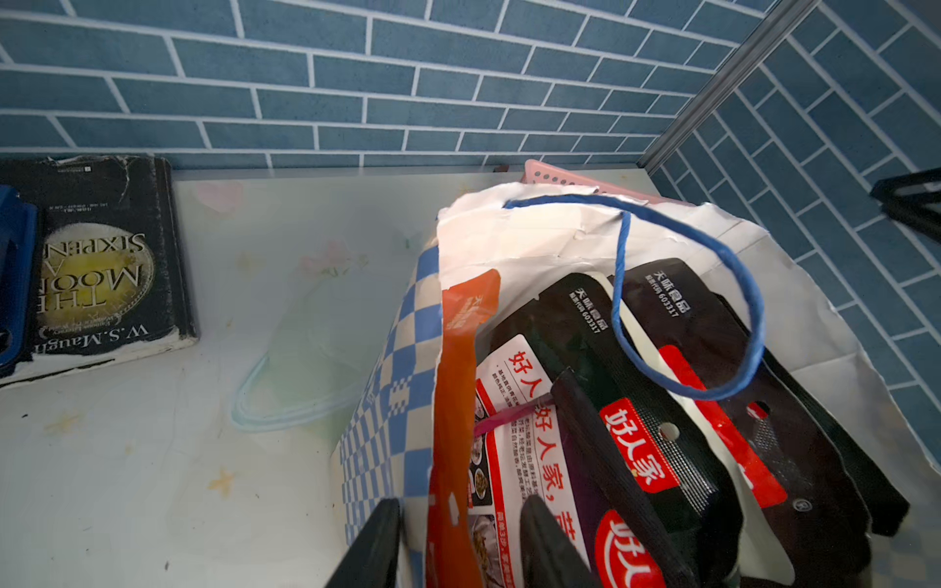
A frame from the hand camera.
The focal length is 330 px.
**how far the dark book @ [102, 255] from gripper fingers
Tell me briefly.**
0.423m in a straight line.

